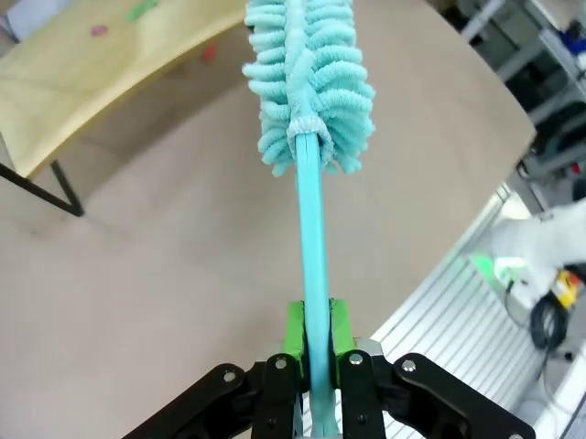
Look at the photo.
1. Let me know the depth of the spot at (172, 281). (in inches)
16.2 inches
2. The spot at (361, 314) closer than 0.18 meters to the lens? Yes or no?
No
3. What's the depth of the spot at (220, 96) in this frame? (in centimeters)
47.1 centimeters
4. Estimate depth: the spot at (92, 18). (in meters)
0.290 meters
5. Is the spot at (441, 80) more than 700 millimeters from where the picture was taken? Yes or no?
No
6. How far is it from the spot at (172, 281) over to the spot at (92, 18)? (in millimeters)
355 millimeters
